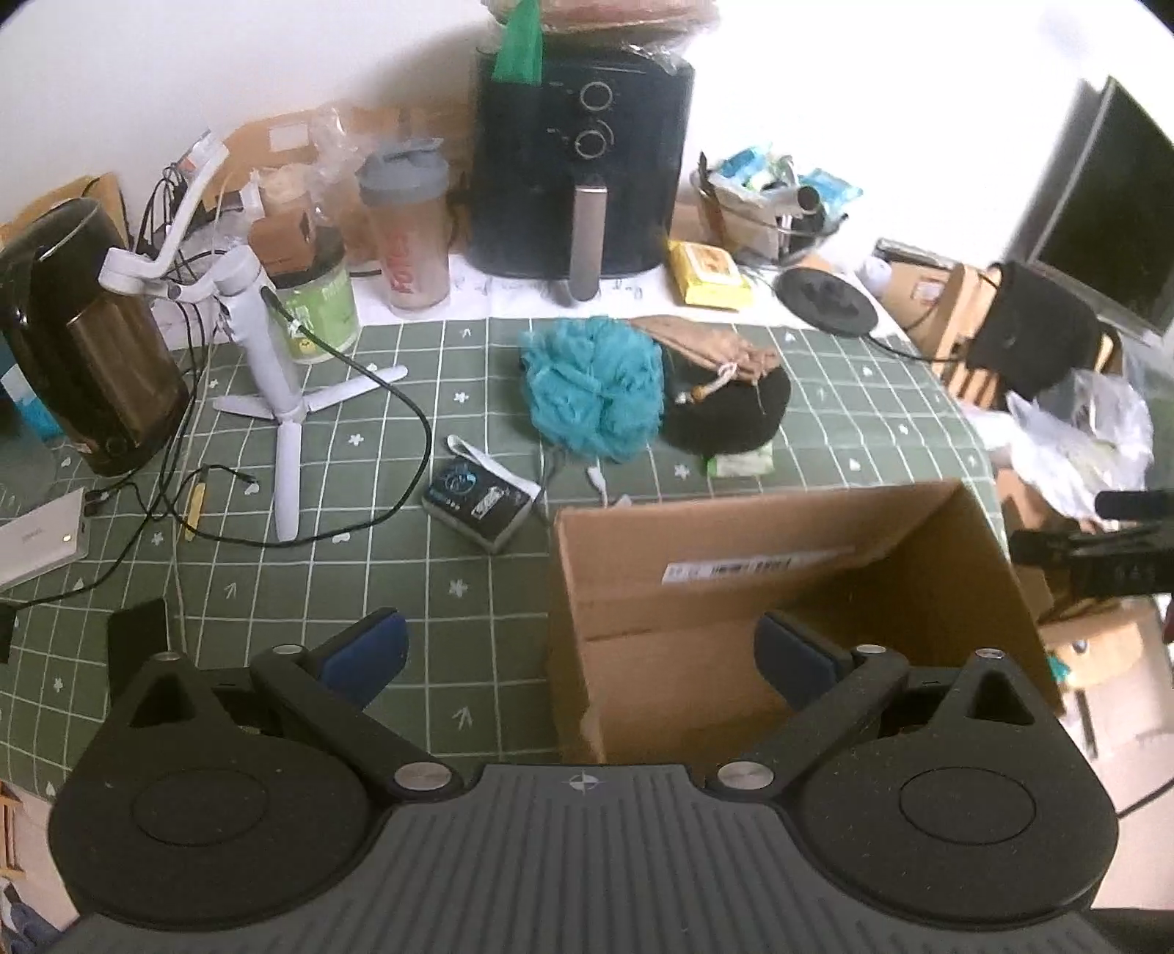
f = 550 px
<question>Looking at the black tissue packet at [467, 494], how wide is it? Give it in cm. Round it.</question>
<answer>5cm</answer>
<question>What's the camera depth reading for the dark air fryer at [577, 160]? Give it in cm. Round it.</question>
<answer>49cm</answer>
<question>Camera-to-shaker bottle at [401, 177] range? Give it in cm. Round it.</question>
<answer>43cm</answer>
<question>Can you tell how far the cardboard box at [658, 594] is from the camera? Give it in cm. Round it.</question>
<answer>32cm</answer>
